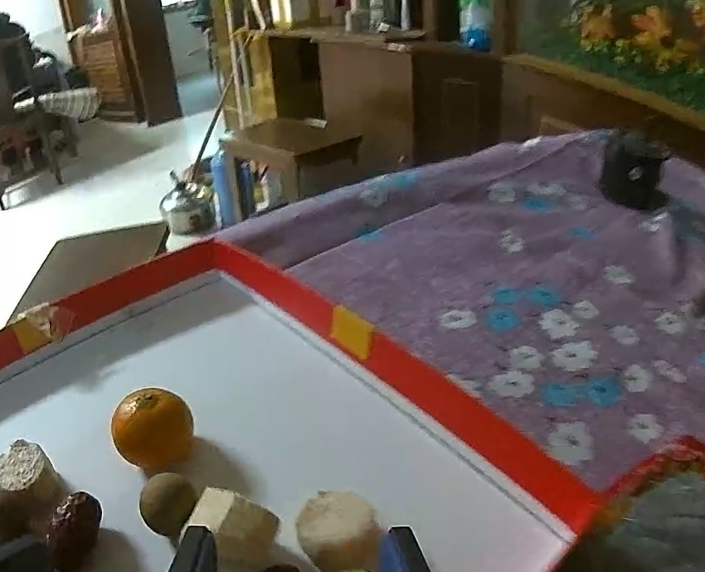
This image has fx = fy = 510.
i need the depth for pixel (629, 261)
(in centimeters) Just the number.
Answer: 35.0
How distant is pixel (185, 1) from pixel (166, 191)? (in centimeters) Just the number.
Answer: 259.5
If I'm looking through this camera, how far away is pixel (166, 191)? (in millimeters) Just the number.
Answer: 2358
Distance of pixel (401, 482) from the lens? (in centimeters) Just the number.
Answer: 18.6
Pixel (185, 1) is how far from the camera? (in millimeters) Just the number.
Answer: 3825
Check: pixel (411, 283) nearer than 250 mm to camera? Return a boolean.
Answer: false
